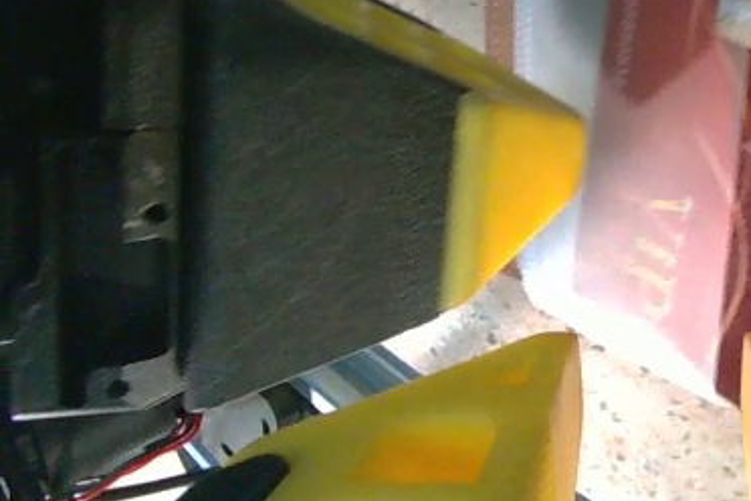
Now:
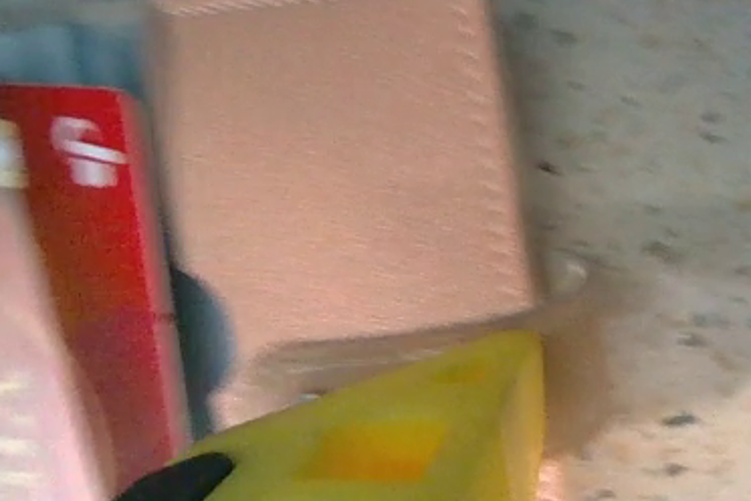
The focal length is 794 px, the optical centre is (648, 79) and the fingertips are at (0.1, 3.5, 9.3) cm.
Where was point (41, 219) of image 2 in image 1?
out of view
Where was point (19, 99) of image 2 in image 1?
out of view
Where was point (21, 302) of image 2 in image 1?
[715, 142]
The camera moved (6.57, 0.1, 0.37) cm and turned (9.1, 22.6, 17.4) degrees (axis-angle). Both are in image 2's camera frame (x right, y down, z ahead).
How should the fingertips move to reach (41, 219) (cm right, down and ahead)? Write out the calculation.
Match in image 1: out of view, so can't triangulate
Depth by eye ≈ 12.2 cm
Right of the camera ≈ -9.5 cm
Down from the camera ≈ 2.2 cm
Offset = (right, down, depth) - fingertips = (-9.5, 2.2, 12.2) - (0.1, 3.5, 9.3) = (-9.6, -1.3, 2.9) cm
Would closing now pinch that exact spot? no
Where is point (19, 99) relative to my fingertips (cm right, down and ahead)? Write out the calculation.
Match in image 1: out of view, so can't triangulate
Depth by eye ≈ 11.9 cm
Right of the camera ≈ -9.6 cm
Down from the camera ≈ 0.3 cm
Offset = (right, down, depth) - fingertips = (-9.6, 0.3, 11.9) - (0.1, 3.5, 9.3) = (-9.7, -3.2, 2.6) cm
Would closing now pinch that exact spot? no
